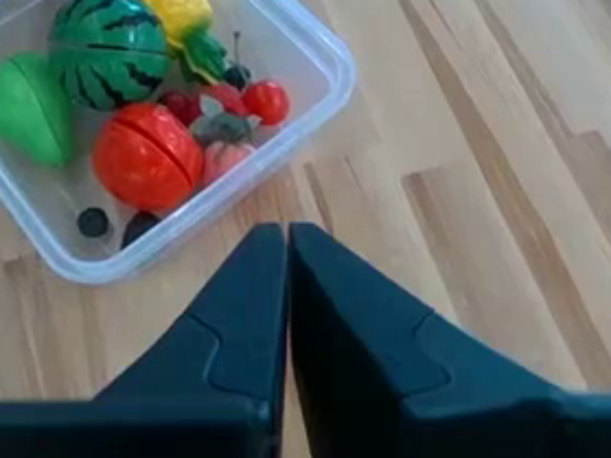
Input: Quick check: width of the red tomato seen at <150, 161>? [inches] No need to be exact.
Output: 2 inches
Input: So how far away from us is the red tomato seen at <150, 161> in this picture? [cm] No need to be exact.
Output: 35 centimeters
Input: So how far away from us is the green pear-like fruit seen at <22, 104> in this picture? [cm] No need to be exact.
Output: 37 centimeters
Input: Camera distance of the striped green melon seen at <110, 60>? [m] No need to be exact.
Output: 0.36 meters
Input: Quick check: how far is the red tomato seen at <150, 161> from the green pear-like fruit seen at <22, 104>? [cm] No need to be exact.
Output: 8 centimeters
